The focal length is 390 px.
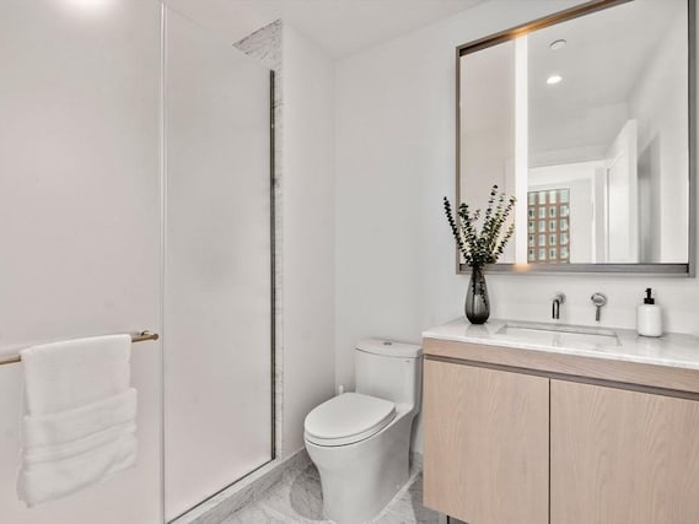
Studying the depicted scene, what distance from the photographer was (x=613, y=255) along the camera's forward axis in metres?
1.59

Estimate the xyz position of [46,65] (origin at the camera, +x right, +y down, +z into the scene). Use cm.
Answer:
(-101, -65, 132)

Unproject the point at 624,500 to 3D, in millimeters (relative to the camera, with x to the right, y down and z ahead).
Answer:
(840, 727, 1162)

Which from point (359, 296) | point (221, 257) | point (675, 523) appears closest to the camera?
point (675, 523)

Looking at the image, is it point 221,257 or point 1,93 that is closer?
point 1,93

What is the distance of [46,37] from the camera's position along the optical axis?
132 centimetres

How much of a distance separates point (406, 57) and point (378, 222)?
94 centimetres

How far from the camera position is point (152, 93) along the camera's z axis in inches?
63.4

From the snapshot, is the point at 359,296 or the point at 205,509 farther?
the point at 359,296

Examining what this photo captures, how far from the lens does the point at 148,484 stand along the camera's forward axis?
157 cm

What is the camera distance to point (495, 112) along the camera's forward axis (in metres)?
1.88

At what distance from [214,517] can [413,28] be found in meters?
2.62

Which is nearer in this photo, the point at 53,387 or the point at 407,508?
the point at 53,387

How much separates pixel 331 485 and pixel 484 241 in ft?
4.21

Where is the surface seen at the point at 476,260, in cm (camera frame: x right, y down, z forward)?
(58, -1, 176)

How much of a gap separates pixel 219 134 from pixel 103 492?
1.55 meters

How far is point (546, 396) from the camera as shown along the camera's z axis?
4.23 feet

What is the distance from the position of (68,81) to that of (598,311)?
220 centimetres

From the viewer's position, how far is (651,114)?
1.52 meters

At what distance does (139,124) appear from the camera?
5.15ft

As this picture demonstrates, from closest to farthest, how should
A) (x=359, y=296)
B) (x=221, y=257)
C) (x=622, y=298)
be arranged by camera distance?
(x=622, y=298), (x=221, y=257), (x=359, y=296)

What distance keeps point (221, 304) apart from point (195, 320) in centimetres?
15

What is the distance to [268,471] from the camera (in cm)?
198
